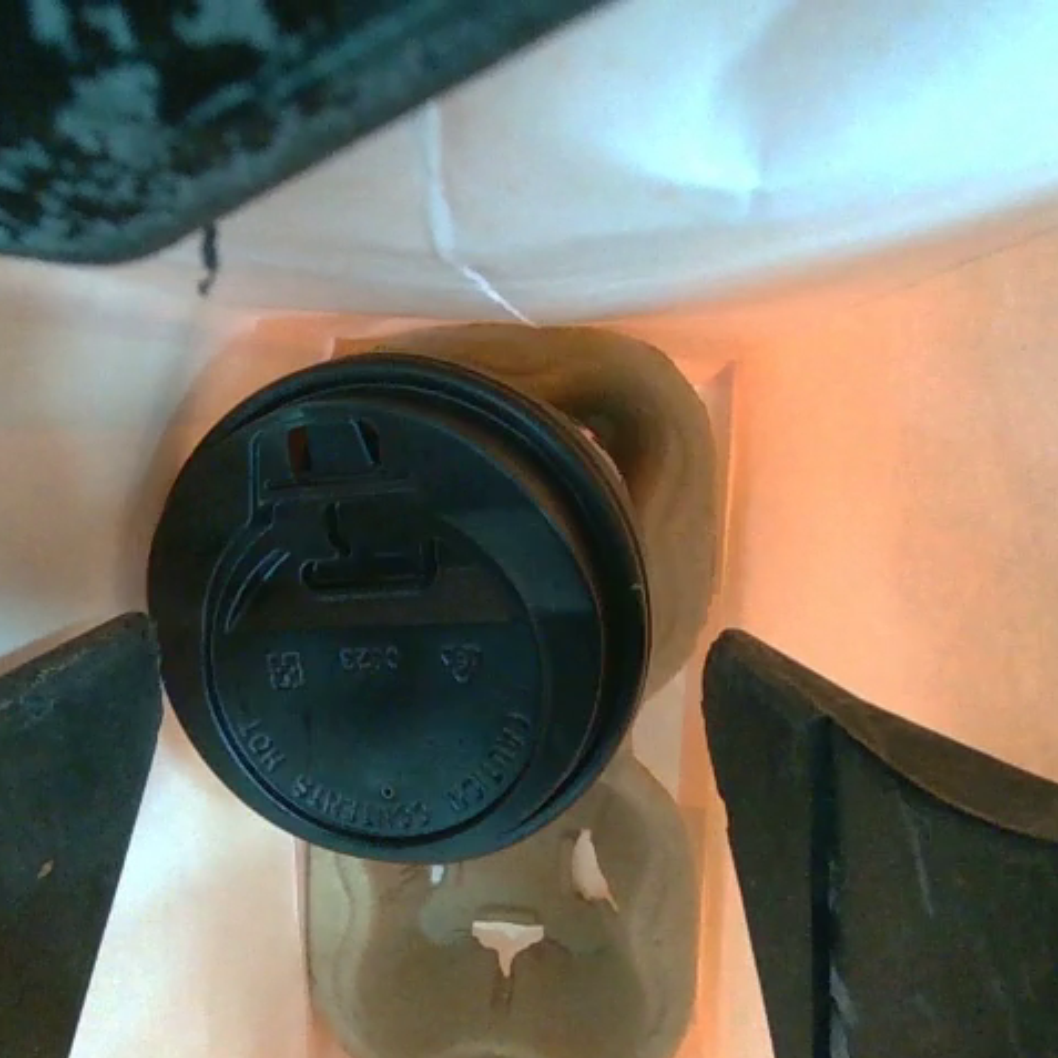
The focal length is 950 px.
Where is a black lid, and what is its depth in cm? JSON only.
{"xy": [402, 577], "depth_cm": 13.1}
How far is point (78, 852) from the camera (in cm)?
11.8
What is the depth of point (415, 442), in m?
0.131
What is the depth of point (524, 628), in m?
0.128
